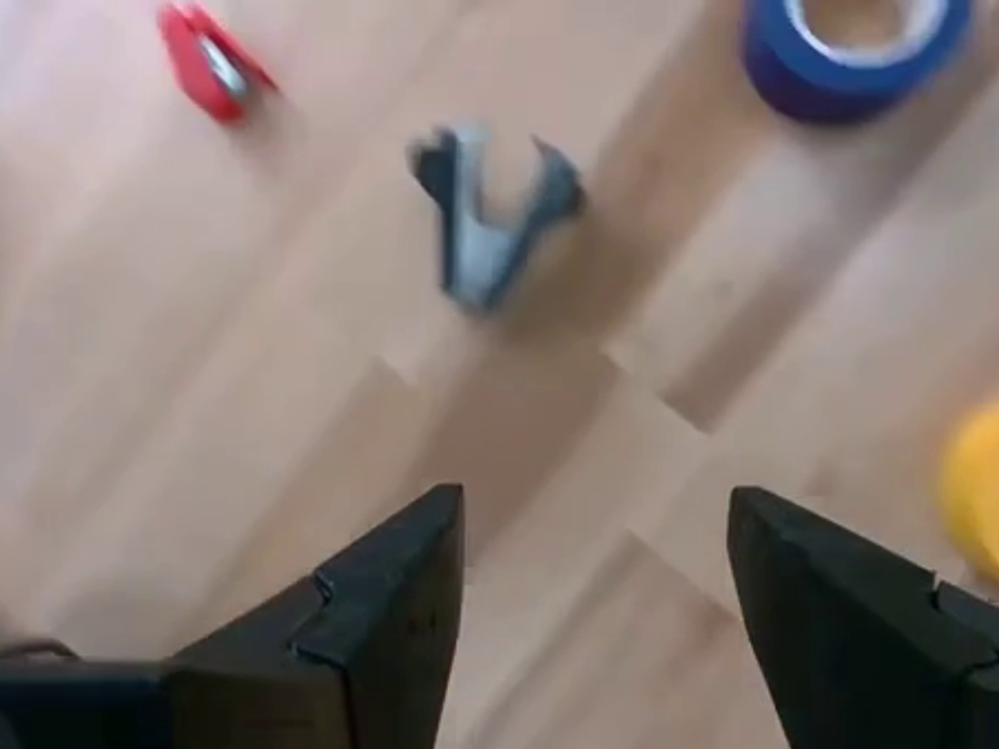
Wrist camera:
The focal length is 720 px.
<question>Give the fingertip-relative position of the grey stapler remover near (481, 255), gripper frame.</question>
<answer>1.0 inches left, 0.9 inches up and 5.3 inches forward</answer>
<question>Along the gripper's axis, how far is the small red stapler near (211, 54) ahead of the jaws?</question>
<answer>6.7 inches</answer>
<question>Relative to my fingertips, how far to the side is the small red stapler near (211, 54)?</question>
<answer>4.7 inches left</answer>
